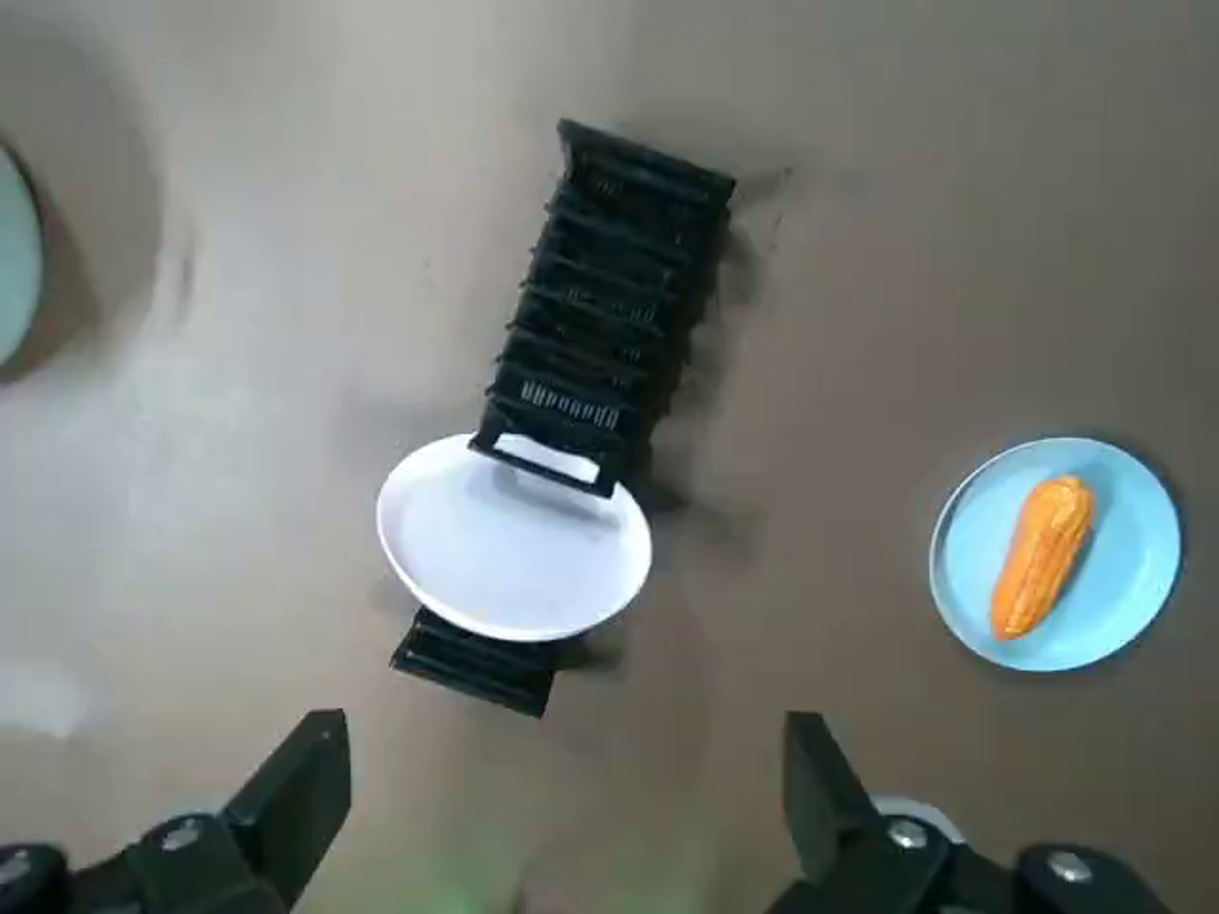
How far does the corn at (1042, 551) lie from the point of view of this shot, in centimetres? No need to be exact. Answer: 54 cm.
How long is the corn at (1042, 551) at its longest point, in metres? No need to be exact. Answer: 0.13 m.
